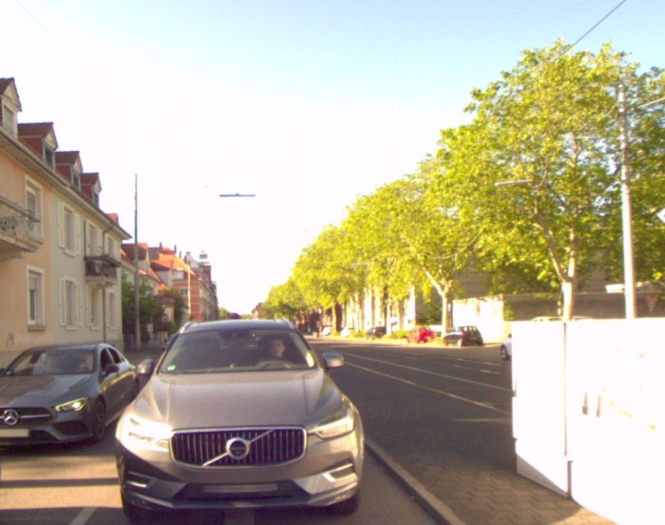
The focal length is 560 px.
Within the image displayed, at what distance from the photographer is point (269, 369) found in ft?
20.0

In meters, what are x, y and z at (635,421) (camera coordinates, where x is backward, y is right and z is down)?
(-3.87, 1.87, 1.03)

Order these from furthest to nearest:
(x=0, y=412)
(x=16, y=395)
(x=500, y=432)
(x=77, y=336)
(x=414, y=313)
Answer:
1. (x=414, y=313)
2. (x=77, y=336)
3. (x=500, y=432)
4. (x=16, y=395)
5. (x=0, y=412)

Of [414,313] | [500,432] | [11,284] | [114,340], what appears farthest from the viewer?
[414,313]

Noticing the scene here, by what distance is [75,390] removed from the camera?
23.8 feet

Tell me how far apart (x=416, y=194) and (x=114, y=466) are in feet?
153

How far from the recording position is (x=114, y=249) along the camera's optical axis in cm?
3161

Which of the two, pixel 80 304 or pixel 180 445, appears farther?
pixel 80 304

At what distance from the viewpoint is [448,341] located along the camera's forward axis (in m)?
43.9

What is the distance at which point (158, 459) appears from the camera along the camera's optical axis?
358 cm

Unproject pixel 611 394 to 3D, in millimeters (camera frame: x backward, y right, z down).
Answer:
(-4113, 1829, 915)

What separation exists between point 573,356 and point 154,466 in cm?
321

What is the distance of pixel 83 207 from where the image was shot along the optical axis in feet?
79.6

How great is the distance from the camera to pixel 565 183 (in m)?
35.5

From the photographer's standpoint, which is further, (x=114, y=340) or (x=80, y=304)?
(x=114, y=340)

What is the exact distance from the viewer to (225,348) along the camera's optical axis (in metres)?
5.53

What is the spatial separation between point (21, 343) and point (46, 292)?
124 inches

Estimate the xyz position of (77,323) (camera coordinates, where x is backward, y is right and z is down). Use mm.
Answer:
(-23358, -11424, 2642)

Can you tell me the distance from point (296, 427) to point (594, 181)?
110ft

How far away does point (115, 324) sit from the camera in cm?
3114

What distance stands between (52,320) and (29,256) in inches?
122

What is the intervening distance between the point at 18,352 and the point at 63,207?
7.66 meters

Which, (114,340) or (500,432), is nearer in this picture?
(500,432)
